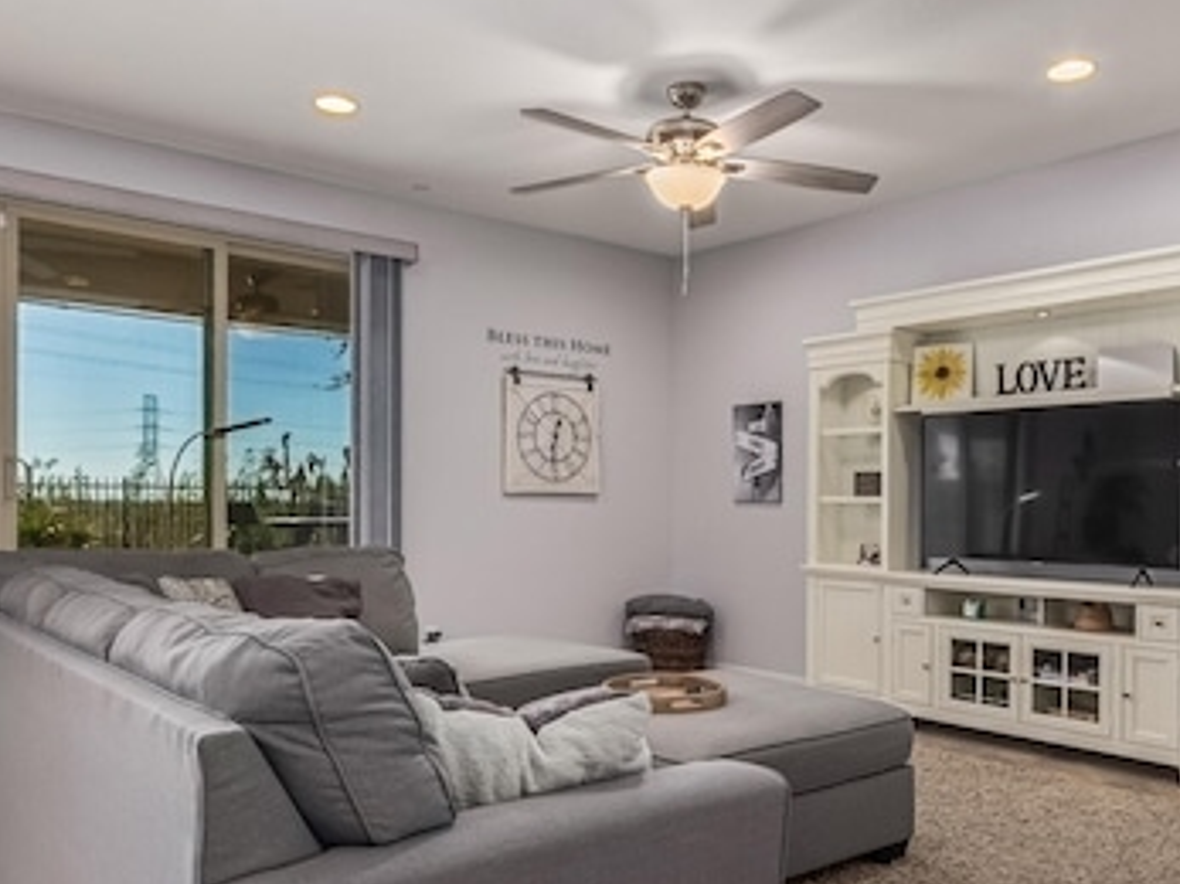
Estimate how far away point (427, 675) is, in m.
2.617
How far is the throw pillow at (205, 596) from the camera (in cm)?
344.3
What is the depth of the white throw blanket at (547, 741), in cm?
168.8
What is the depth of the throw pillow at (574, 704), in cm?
193.2
